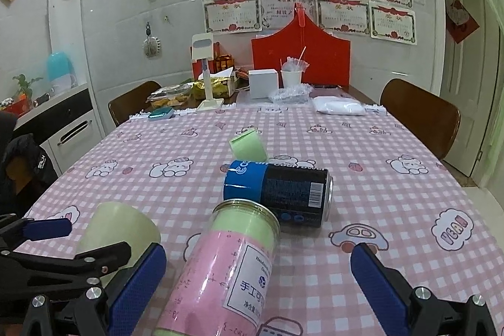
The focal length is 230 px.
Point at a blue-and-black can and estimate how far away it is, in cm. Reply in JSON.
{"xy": [296, 194], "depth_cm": 22.5}
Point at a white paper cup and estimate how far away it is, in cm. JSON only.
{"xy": [290, 77], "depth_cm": 70.7}
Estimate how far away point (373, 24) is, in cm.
84.7
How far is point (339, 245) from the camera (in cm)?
23.3
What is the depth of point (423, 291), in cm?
6.2
